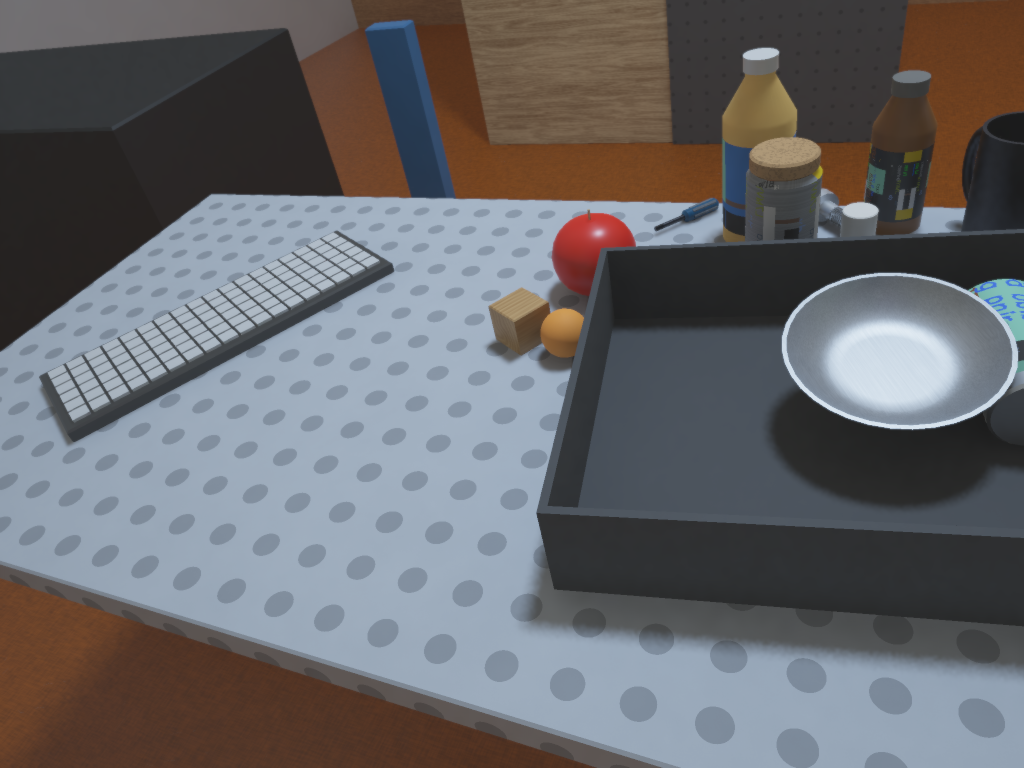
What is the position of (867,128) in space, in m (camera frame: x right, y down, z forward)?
(1.134, -0.815, 2.465)

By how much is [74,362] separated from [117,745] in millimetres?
837

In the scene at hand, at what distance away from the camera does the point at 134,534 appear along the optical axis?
60.8 cm

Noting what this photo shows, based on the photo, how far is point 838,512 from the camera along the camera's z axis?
1.649ft

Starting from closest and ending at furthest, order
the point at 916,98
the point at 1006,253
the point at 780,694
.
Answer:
the point at 780,694 → the point at 1006,253 → the point at 916,98

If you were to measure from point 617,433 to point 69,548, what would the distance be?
0.439 meters

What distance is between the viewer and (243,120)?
1.352 meters

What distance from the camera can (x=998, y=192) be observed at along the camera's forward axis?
2.081 feet

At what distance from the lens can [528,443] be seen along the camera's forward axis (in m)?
0.608

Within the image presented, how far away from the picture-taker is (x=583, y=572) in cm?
48.1

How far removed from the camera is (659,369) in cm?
64.5

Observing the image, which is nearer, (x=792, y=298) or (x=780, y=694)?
(x=780, y=694)

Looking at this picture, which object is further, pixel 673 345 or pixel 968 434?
pixel 673 345

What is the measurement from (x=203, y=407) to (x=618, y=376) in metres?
0.387

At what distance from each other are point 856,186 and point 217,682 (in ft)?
6.946

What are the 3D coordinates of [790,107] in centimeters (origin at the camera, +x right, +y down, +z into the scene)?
(24.9, -24.7, 69.1)

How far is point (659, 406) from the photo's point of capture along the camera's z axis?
0.610m

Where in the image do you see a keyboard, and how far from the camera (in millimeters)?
[207, 332], 795 millimeters

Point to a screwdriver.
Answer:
(692, 213)
